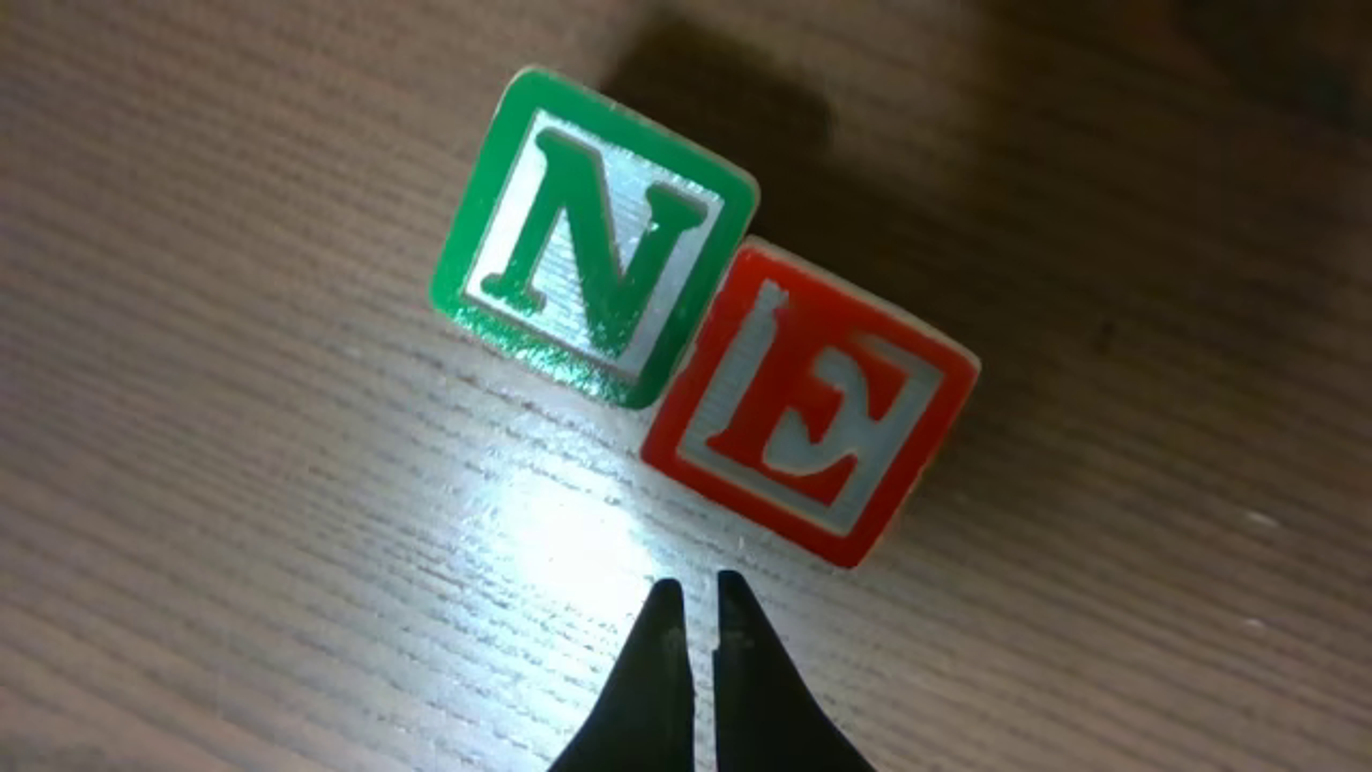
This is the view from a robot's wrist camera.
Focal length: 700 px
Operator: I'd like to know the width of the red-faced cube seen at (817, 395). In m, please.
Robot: Probably around 0.029 m.
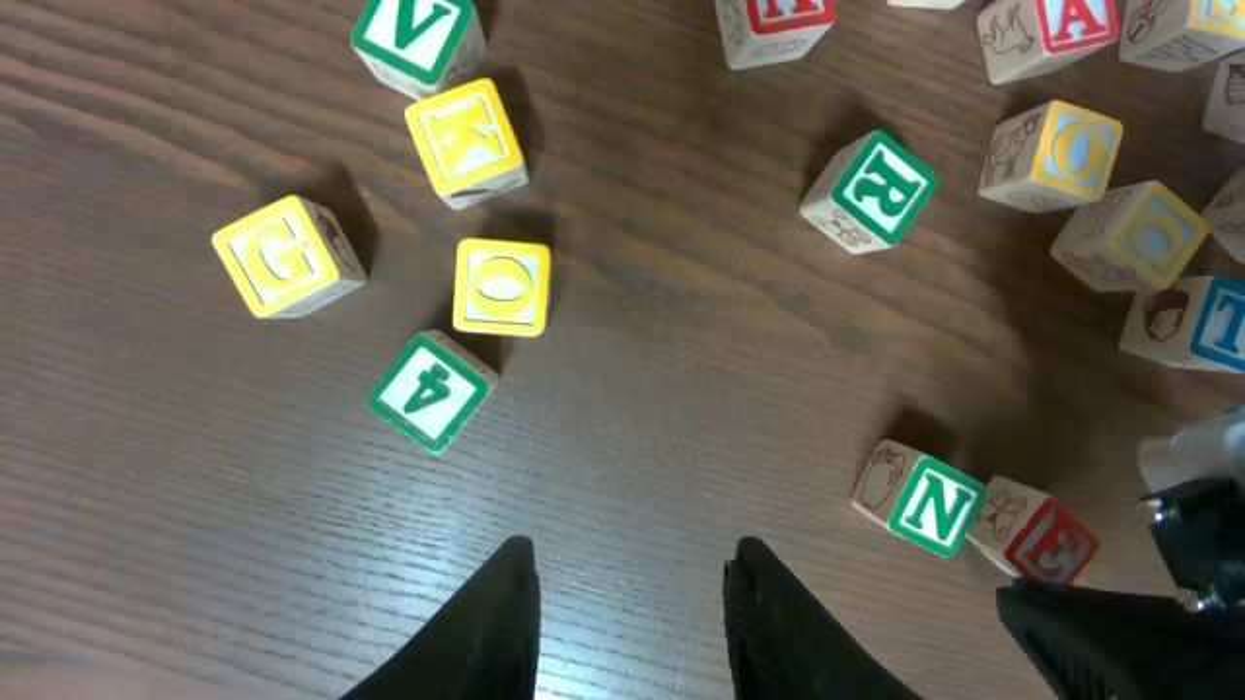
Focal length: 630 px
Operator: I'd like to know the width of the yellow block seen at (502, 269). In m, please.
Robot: Probably around 0.030 m.
